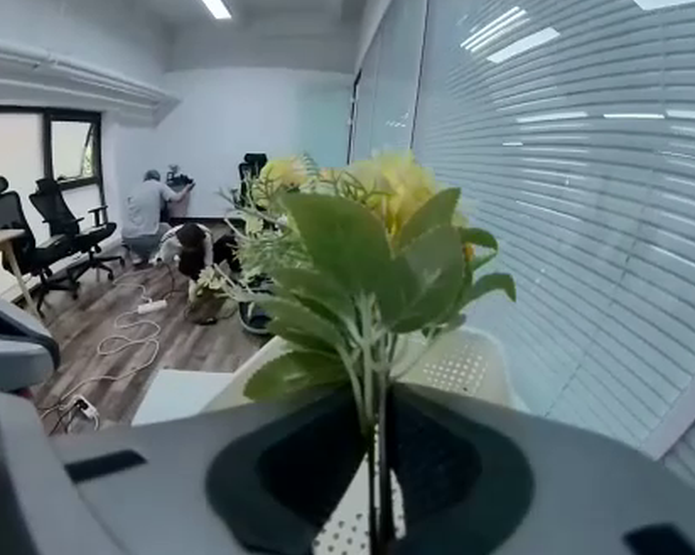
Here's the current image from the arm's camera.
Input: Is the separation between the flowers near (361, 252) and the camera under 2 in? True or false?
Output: false
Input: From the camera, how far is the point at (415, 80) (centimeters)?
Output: 90.1 cm
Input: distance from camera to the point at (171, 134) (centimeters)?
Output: 335.0 cm
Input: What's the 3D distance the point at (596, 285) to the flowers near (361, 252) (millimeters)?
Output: 377 mm
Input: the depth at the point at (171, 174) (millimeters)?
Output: 3589 mm
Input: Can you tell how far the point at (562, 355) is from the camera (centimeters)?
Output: 31.6 cm
